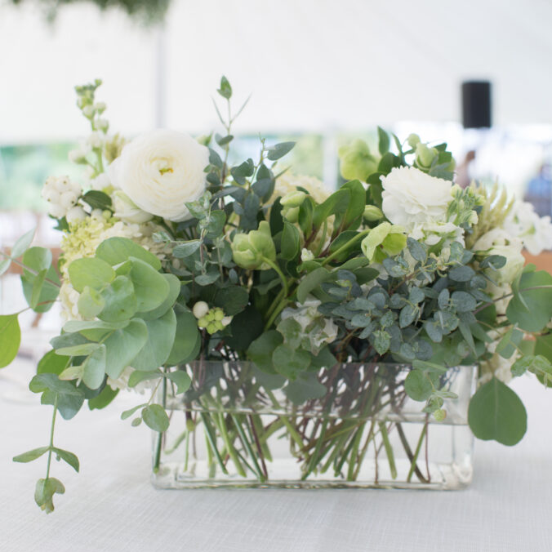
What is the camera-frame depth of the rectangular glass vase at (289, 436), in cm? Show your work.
Opposite edges: (154, 434), (472, 436)
Real size parallel to the image plane: about 27.2 cm
Apparent size = sqrt((472 - 154)^2 + (436 - 434)^2) = 318 px
Focal length: about 630 px
Depth = focal length * real size / apparent size = 630 * 27.2 / 318 = 53.9 cm
